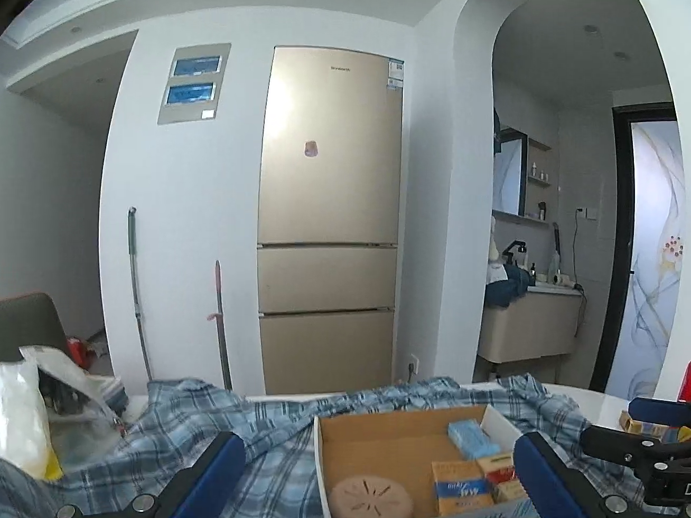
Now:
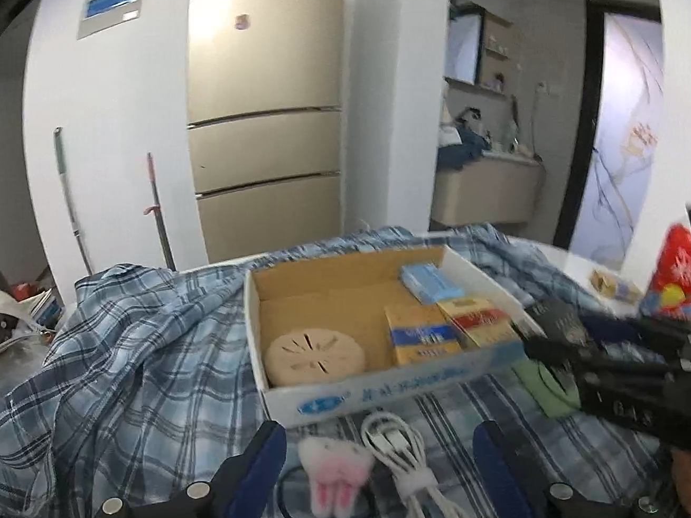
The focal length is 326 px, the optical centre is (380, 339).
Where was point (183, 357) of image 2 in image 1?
[252, 480]
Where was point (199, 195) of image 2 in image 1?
[261, 314]
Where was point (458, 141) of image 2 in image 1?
[504, 277]
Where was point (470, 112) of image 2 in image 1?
[516, 246]
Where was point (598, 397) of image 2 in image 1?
moved
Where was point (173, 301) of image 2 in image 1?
[242, 426]
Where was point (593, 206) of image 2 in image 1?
[632, 329]
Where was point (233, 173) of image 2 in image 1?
[295, 300]
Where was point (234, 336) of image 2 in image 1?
[298, 470]
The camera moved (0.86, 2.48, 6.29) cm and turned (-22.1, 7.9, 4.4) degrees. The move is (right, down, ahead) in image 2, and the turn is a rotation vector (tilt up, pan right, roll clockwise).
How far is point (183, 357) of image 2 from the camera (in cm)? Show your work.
In image 1: (252, 480)
Lens distortion: too large to triangulate
Depth ~ 26.6 cm
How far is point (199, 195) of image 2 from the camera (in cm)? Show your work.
In image 1: (261, 314)
Lens distortion: too large to triangulate
Depth ~ 87.5 cm
